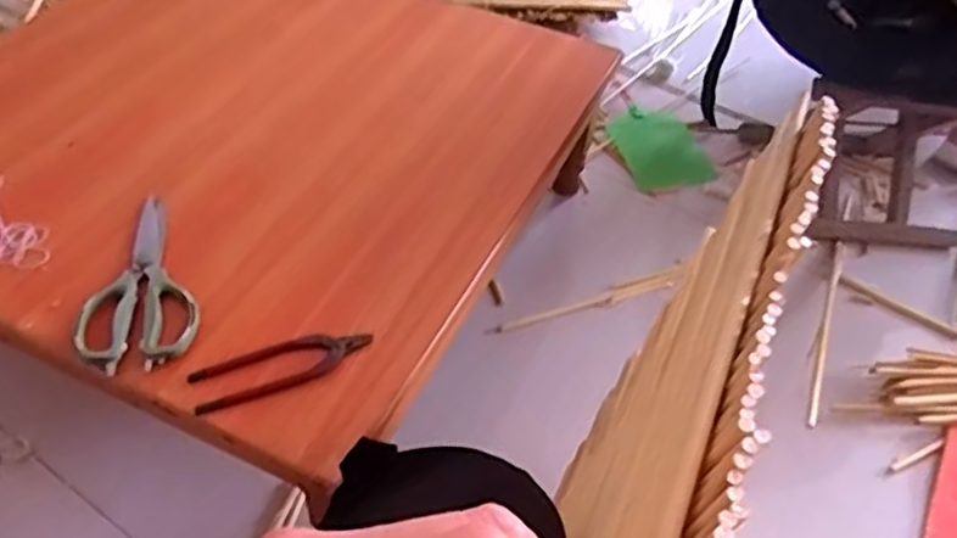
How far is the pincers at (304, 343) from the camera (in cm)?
69.0
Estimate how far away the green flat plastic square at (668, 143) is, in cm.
131.3
